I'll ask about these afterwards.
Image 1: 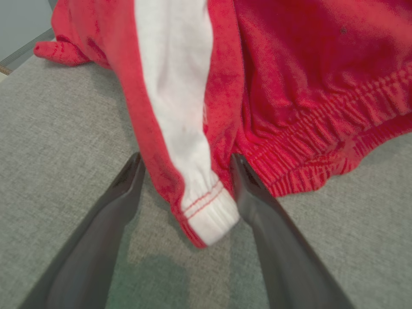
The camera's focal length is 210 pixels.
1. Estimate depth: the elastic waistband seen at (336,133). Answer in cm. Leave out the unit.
9.7
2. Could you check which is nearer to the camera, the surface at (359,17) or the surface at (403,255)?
surface at (359,17)
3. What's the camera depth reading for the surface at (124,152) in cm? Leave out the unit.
11.1
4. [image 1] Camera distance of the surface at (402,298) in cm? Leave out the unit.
10.5
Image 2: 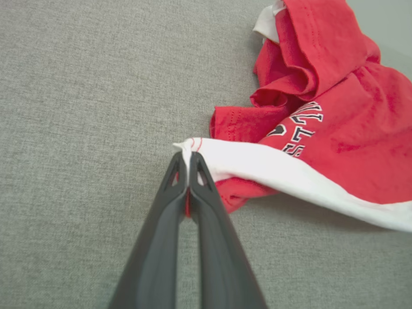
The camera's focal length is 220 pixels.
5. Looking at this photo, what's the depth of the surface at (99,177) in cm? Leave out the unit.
12.3
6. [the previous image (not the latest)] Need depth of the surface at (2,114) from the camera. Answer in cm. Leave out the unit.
11.3
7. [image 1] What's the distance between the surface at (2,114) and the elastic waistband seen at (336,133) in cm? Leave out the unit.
18.4
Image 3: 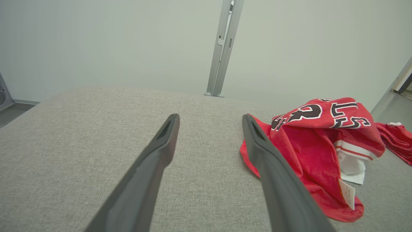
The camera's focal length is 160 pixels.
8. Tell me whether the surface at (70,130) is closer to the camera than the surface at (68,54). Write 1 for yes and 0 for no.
1
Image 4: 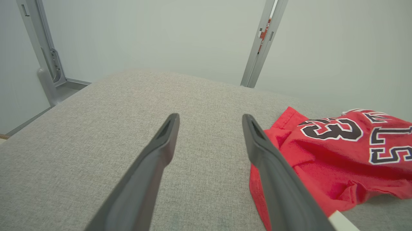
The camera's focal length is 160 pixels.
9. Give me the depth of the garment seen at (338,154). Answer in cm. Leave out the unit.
20.3
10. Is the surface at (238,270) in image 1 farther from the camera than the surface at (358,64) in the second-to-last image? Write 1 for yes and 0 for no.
0
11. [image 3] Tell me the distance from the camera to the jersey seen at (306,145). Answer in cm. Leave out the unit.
24.8
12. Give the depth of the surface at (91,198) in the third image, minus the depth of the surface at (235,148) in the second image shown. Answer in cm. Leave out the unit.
5.5
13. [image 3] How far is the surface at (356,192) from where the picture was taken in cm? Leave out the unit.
24.3
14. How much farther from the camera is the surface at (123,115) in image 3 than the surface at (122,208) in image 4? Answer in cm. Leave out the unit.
25.6
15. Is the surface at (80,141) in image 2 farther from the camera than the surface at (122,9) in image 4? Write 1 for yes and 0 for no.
0
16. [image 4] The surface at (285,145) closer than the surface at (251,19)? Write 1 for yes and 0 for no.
1
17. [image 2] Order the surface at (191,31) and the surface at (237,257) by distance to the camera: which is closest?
surface at (237,257)
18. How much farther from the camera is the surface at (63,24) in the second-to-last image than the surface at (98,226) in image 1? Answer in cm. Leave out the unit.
52.6
